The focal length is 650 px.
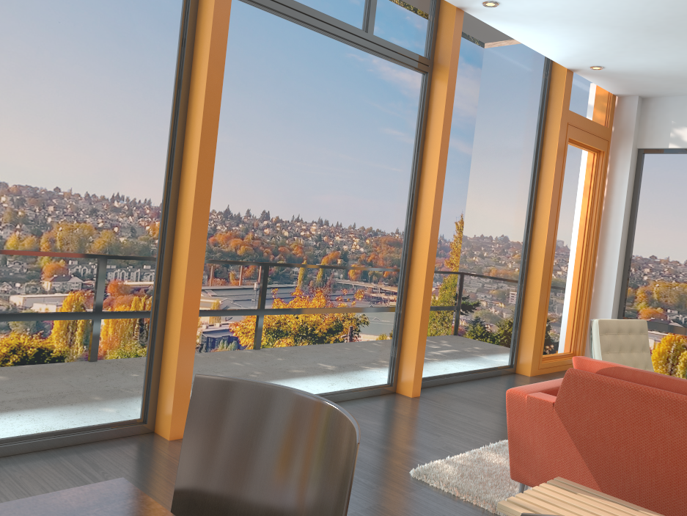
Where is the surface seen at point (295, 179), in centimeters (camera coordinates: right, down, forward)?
(-32, -53, 441)

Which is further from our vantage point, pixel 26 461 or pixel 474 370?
pixel 474 370

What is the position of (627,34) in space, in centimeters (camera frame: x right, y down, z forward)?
(235, -184, 536)

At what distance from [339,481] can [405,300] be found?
4221mm

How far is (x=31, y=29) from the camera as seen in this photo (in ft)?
10.2

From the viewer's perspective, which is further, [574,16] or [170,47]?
[574,16]

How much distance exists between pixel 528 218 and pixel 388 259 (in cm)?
221

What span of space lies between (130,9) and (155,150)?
29.6 inches

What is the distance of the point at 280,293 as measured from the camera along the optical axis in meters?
4.42

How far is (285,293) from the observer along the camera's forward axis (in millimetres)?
4453

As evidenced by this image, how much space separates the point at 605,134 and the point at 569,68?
1195 mm

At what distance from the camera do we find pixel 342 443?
119 cm

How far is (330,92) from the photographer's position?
4542mm

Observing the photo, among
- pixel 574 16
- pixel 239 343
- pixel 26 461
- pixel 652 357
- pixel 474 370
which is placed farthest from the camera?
pixel 652 357

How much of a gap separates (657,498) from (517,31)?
4121mm

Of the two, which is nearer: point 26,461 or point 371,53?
point 26,461

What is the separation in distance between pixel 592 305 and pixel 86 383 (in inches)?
233

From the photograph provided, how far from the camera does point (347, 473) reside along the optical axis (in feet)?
3.65

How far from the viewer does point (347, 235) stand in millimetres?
4829

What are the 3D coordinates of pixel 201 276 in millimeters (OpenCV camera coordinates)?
(-811, 105, 3725)

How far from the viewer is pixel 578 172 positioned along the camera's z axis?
7.19 metres

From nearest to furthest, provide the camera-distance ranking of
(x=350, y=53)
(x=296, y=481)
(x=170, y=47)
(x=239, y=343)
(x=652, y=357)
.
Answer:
(x=296, y=481) → (x=170, y=47) → (x=239, y=343) → (x=350, y=53) → (x=652, y=357)

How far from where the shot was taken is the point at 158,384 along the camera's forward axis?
3.79 meters
